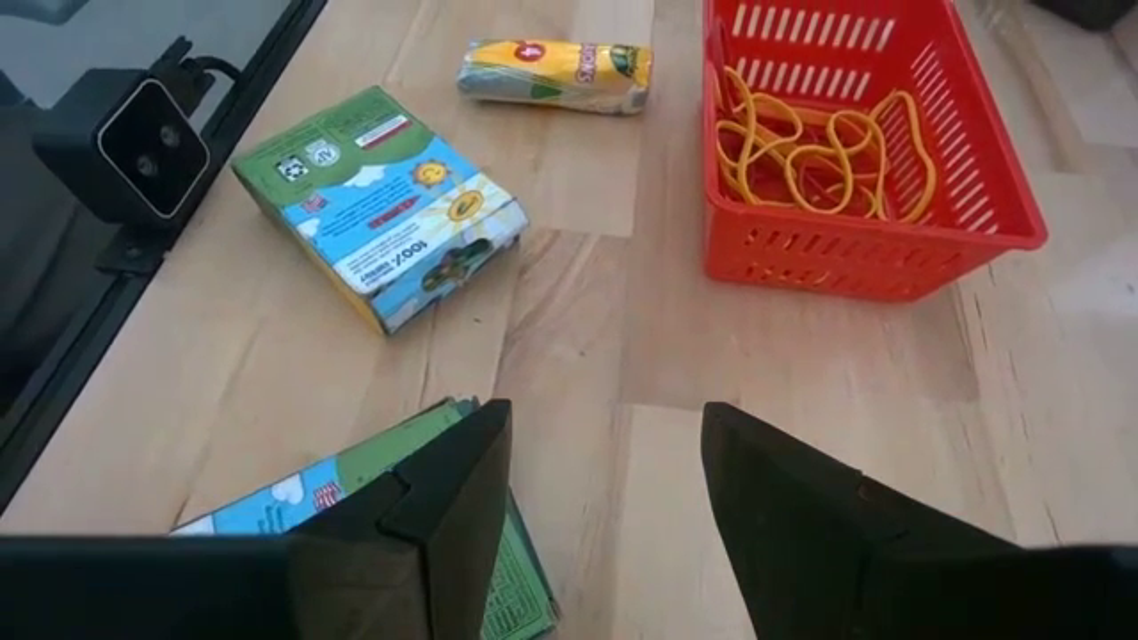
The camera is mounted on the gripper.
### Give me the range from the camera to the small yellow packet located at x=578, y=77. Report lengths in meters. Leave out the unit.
0.280

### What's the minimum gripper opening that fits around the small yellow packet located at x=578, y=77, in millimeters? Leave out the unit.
30

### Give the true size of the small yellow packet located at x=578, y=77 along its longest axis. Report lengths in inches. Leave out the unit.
3.6

